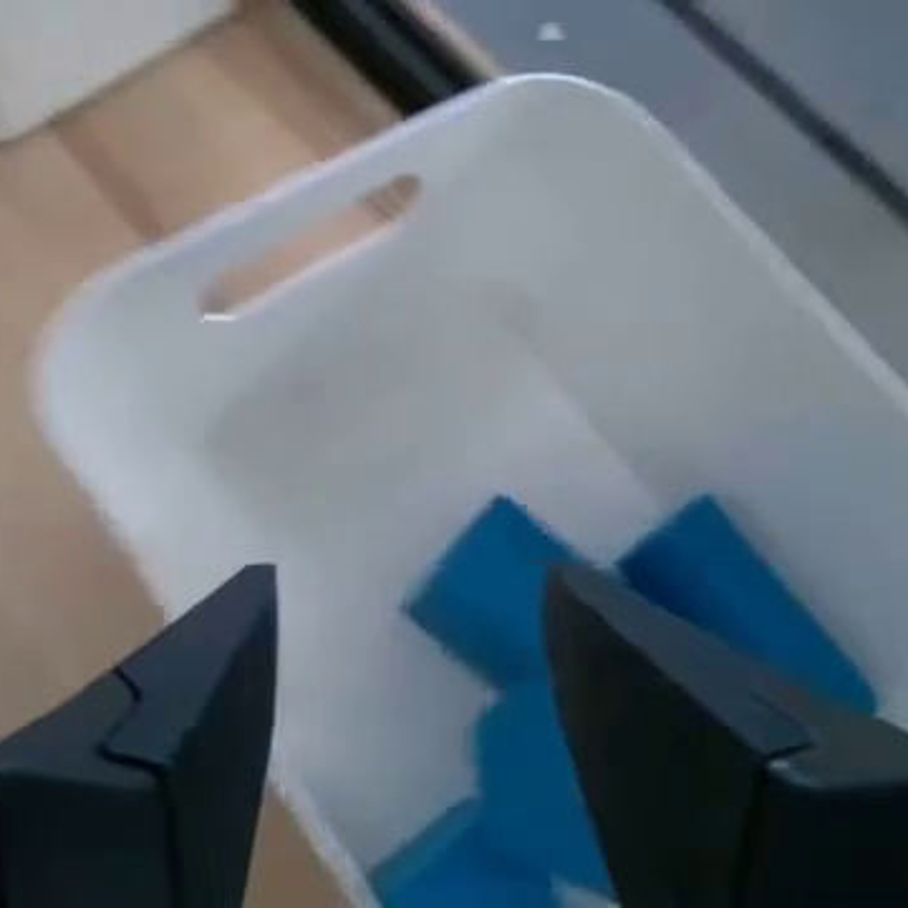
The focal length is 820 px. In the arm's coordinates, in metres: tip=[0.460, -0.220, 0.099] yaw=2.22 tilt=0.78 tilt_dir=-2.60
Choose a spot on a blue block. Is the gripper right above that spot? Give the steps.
Blue block: pixel (692, 568)
Going straight down, the gripper lands at: (339, 694)
Error right in the picture ≈ 0.084 m
Error up in the picture ≈ 0.028 m
Picture right, in the arm's axes = (cos(yaw), sin(yaw)) = (cos(2.22), sin(2.22)) = (-0.605, 0.797)
Picture up, in the arm's axes = (-sin(yaw), cos(yaw)) = (-0.797, -0.605)
Move = error right · picture right + error up · picture up = 0.084 · (-0.605, 0.797) + 0.028 · (-0.797, -0.605) = (-0.073, 0.050) m
New position = tip + move = (0.460, -0.220) + (-0.073, 0.050) = (0.387, -0.170) m
Distance to move = √((-0.073)² + 0.050²) = 0.088 m
Lined up (within 0.02 m)? 0.088 ≥ 0.02, so no
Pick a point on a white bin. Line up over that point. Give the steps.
White bin: pixel (568, 351)
Going straight down, the gripper lands at: (339, 694)
Error right in the picture ≈ 0.064 m
Error up in the picture ≈ 0.094 m
Picture right, in the arm's axes = (cos(yaw), sin(yaw)) = (cos(2.22), sin(2.22)) = (-0.605, 0.797)
Picture up, in the arm's axes = (-sin(yaw), cos(yaw)) = (-0.797, -0.605)
Move = error right · picture right + error up · picture up = 0.064 · (-0.605, 0.797) + 0.094 · (-0.797, -0.605) = (-0.114, -0.006) m
New position = tip + move = (0.460, -0.220) + (-0.114, -0.006) = (0.346, -0.226) m
Distance to move = √((-0.114)² + (-0.006)²) = 0.114 m
Lined up before moving (within 0.02 m)? 0.114 ≥ 0.02, so no
